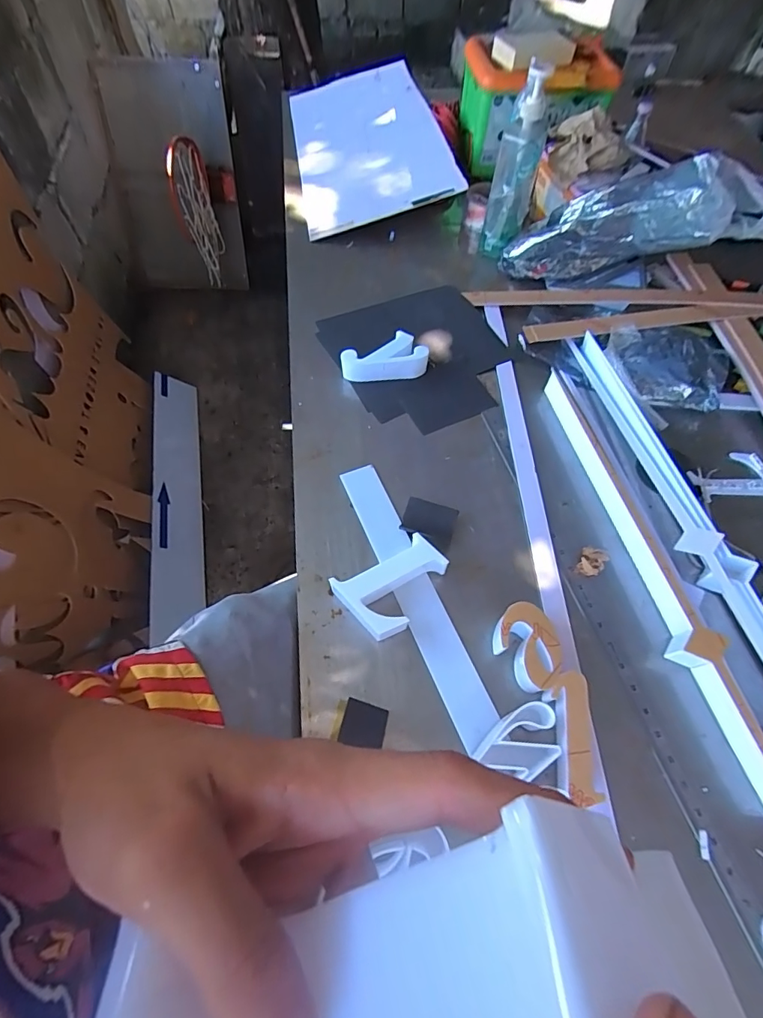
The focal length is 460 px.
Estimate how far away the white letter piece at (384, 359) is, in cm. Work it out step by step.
Opposite edges: (339, 360), (429, 353)
Real size: about 14.4 cm
Size in the image = sqrt((429 - 339)^2 + (360 - 353)^2) = 90 px
Depth = focal length * real size / size in the image = 460 * 14.4 / 90 = 73.6 cm
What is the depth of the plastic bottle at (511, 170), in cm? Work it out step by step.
Opposite edges: (542, 62), (494, 258)
Real size: about 35.0 cm
Size in the image = sqrt((542 - 494)^2 + (258 - 62)^2) = 202 px
Depth = focal length * real size / size in the image = 460 * 35.0 / 202 = 79.7 cm
